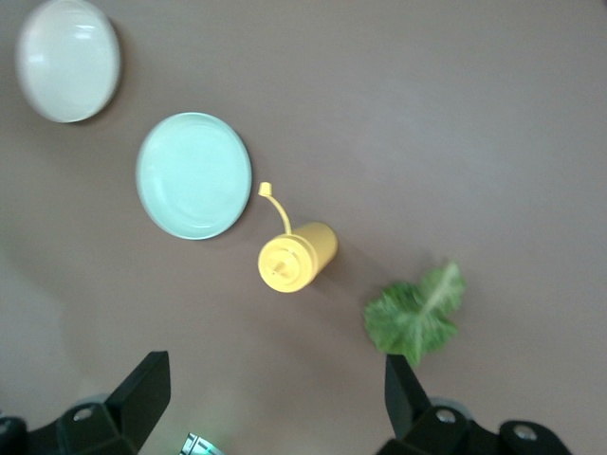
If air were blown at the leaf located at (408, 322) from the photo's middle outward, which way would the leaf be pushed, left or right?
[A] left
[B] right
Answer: B
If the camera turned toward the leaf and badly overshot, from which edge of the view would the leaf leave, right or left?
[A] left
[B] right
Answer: A
